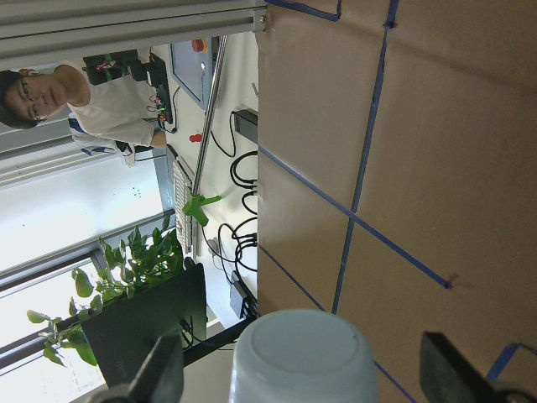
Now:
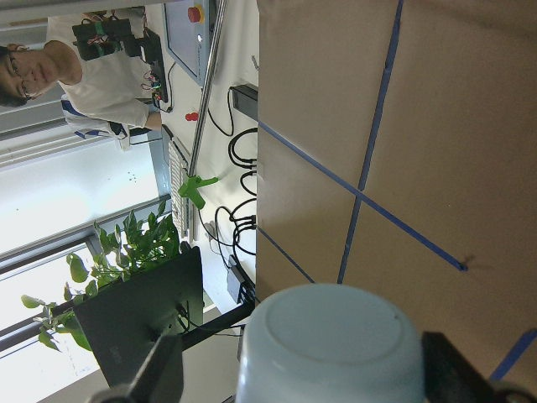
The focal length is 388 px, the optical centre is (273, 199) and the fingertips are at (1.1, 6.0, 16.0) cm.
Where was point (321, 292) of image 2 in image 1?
[298, 317]
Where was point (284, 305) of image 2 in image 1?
[267, 327]
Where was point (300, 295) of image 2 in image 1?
[280, 319]
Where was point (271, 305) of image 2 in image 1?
[256, 326]
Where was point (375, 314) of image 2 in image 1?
[337, 335]
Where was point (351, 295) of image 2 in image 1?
[321, 320]
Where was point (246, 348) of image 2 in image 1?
[235, 362]
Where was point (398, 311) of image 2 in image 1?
[357, 332]
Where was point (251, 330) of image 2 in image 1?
[239, 348]
